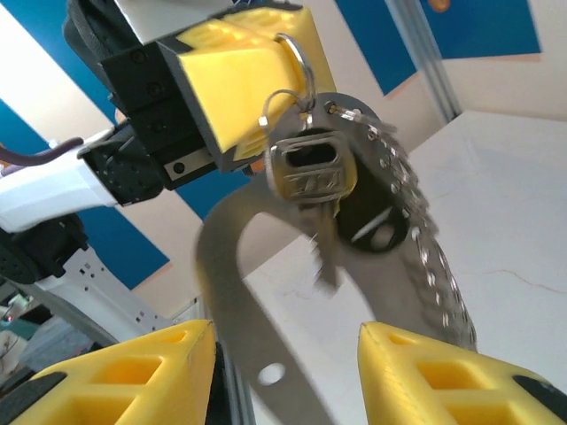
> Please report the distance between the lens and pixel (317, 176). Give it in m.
Somewhere near 0.101 m.
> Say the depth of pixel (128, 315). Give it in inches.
Its depth is about 19.4 in.
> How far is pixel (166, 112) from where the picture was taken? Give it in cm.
Estimated at 16.5 cm.
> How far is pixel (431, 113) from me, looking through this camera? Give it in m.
I'd say 0.867 m.
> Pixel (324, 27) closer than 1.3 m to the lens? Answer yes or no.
Yes
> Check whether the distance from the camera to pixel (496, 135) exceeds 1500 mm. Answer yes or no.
No
